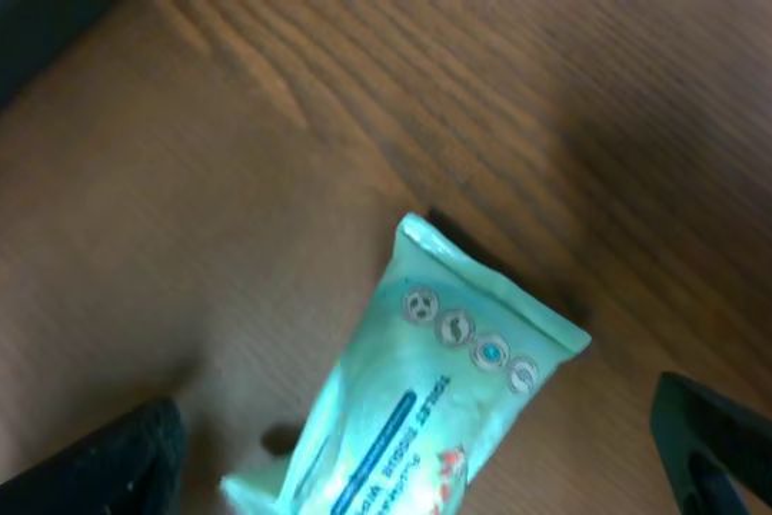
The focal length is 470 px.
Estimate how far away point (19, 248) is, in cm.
20.3
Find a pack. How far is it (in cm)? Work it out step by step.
Pixel: (431, 375)
Opposite edges: (333, 367), (479, 470)
Size in pixels = √((479 - 333)² + (470 - 367)²) = 179 px
Real size ≈ 6.8 cm
Distance = focal length × real size / size in pixels = 470 × 6.8 / 179 = 17.9 cm
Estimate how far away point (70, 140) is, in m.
0.210
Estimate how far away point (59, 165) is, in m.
0.209
